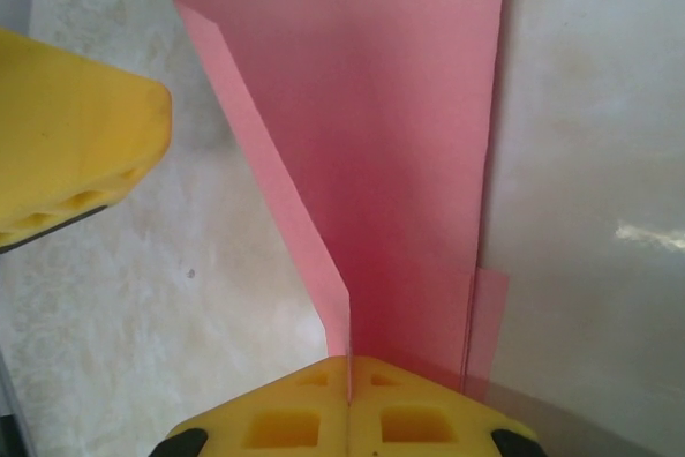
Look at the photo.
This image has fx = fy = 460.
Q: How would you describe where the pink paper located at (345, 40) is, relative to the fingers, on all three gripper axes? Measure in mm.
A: 2 mm left; 61 mm up; 49 mm forward
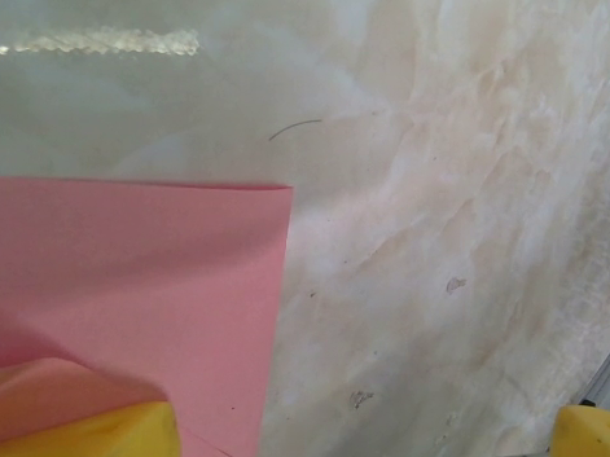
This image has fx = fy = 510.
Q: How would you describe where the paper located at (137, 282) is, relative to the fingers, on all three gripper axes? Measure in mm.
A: 37 mm left; 30 mm up; 2 mm forward
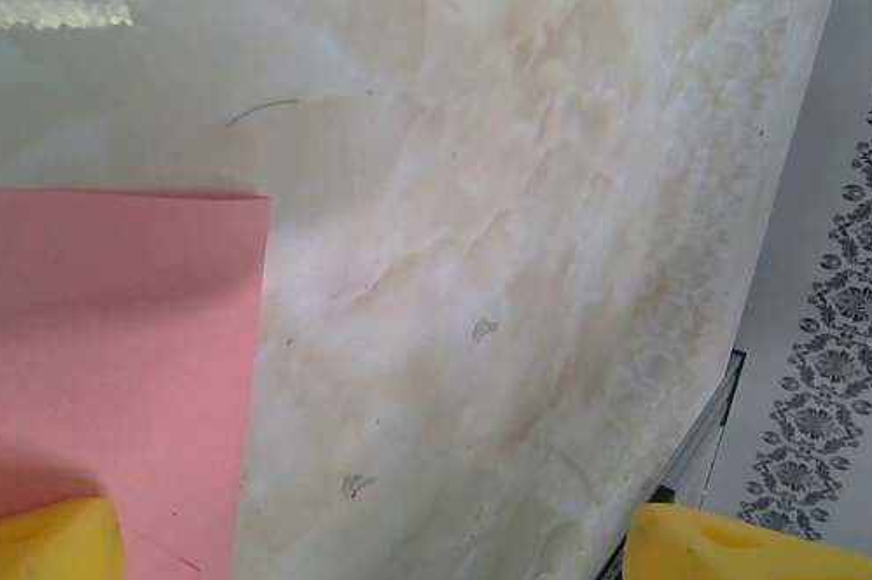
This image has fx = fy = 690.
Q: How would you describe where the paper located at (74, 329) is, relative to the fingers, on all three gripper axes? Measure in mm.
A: 37 mm left; 30 mm up; 3 mm forward
